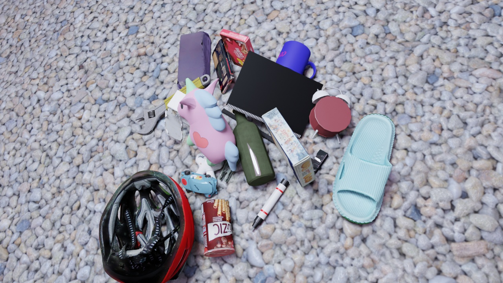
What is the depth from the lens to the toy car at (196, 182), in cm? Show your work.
Edges: (180, 179), (216, 187)
Actual span across the line of sight ≈ 9.3 cm
Span in the image = sqrt((216 - 180)^2 + (187 - 179)^2) = 37 px
Focal length ≈ 360 px
Depth = focal length * actual span / span in the image = 360 * 9.3 / 37 = 90.5 cm
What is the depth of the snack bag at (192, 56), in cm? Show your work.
Edges: (183, 34), (181, 88)
Actual span across the line of sight ≈ 16.2 cm
Span in the image = sqrt((183 - 181)^2 + (88 - 34)^2) = 54 px
Depth = focal length * actual span / span in the image = 360 * 16.2 / 54 = 108.0 cm
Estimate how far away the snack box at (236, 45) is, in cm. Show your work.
Edges: (225, 29), (241, 66)
Actual span across the line of sight ≈ 11.4 cm
Span in the image = sqrt((241 - 225)^2 + (66 - 29)^2) = 40 px
Depth = focal length * actual span / span in the image = 360 * 11.4 / 40 = 102.6 cm
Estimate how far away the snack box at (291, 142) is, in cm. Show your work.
Edges: (268, 111), (311, 181)
Actual span across the line of sight ≈ 18.8 cm
Span in the image = sqrt((311 - 268)^2 + (181 - 111)^2) = 82 px
Depth = focal length * actual span / span in the image = 360 * 18.8 / 82 = 82.5 cm
